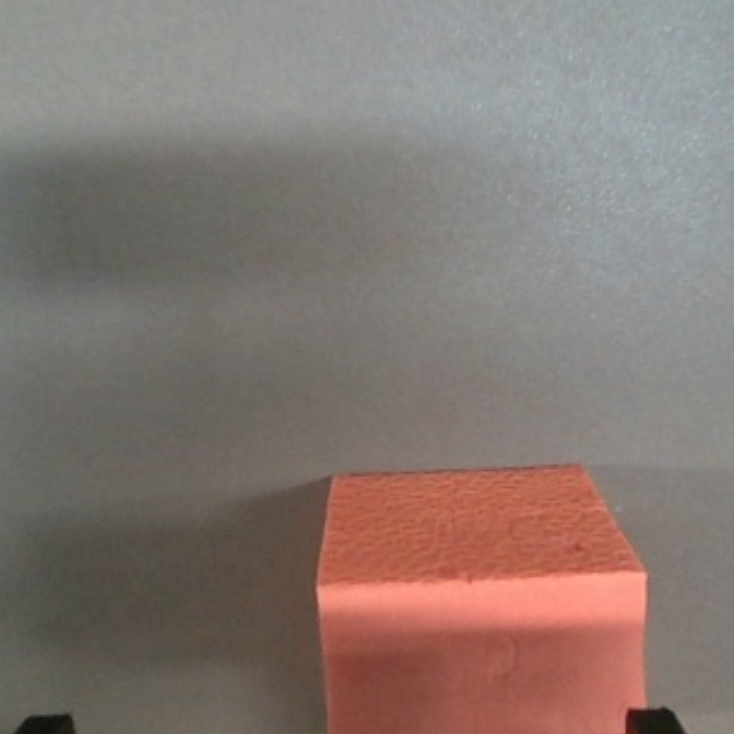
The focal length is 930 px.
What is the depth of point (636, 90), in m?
0.206
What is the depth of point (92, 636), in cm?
23.3
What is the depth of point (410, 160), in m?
0.208
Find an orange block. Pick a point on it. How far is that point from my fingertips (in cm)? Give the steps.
Where the fingertips would meet: pixel (353, 730), depth ≈ 16.4 cm
Orange block: pixel (482, 593), depth ≈ 16.9 cm
Ahead = object depth − fingertip depth = 16.9 − 16.4 = 0.5 cm
Right of the fingertips ≈ 2.3 cm
Down from the fingertips ≈ -2.3 cm
Straight-line distance = √(ahead² + right² + down²) = √(0.5² + 2.3² + (-2.3)²) = 3.3 cm
